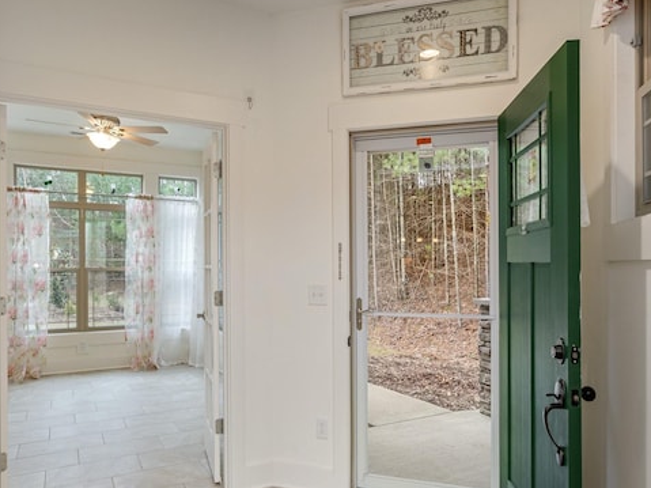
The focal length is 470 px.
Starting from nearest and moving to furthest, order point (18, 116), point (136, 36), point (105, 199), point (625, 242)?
point (625, 242) → point (136, 36) → point (18, 116) → point (105, 199)

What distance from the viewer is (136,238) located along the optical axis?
5.94m

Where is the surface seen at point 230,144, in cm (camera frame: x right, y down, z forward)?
(-55, -57, 273)

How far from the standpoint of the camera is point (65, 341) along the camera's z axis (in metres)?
5.59

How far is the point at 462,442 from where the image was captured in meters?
2.77

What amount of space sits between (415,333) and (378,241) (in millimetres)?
588

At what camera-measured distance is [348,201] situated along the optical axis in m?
2.73

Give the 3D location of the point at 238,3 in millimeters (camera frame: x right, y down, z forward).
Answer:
(-507, -1383, 2768)

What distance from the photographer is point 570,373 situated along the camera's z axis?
1.59 metres

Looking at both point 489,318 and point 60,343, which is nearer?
point 489,318

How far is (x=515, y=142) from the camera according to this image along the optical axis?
2281 mm

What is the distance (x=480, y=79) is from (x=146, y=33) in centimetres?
180

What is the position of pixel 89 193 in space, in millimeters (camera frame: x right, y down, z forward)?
(-3007, -633, 5867)

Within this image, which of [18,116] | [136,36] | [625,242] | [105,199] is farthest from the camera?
[105,199]

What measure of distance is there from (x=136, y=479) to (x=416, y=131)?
273cm

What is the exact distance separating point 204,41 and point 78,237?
4.12 m

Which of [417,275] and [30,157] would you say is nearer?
[417,275]

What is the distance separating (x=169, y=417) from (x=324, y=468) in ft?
6.43

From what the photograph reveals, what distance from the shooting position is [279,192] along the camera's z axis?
2.84 meters

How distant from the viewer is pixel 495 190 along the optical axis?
2.64 meters

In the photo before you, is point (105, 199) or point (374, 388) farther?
point (105, 199)

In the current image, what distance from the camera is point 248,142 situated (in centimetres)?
278

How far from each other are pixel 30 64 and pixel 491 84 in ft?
7.55
